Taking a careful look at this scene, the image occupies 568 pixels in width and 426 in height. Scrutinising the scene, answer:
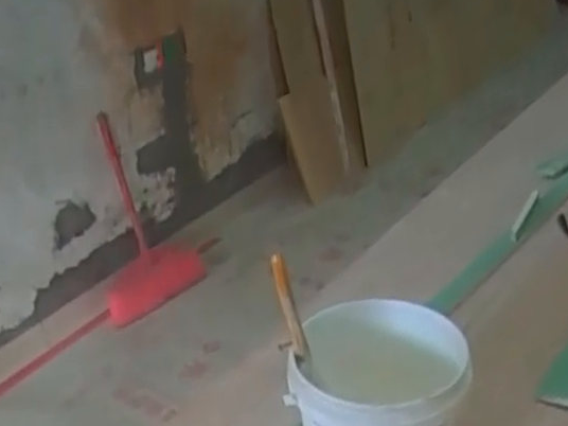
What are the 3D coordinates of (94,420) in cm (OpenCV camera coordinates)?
(-47.8, 52.3, 200.0)

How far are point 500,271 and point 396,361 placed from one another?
15.62 inches

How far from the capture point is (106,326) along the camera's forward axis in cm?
239.7

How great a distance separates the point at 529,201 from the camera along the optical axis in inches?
48.85

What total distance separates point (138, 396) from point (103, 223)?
2.088 feet

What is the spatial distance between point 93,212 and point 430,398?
190.2 cm

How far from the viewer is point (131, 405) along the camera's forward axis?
2.057 m

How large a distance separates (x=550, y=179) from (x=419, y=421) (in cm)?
74.5

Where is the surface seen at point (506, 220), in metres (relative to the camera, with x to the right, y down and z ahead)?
(0.312, 0.013, 1.175)

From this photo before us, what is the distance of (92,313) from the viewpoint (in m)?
2.424

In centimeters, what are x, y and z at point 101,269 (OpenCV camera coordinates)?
(-59.1, 18.3, 258.8)

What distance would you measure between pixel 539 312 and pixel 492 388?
0.197m

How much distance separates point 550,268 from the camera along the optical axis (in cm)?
111.0

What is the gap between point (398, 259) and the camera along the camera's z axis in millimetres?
1087

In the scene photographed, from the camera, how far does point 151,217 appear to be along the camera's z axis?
9.042 feet

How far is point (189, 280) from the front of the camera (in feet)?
8.181

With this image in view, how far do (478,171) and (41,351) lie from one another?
4.854 feet

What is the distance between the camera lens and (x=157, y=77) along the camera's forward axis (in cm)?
269.9
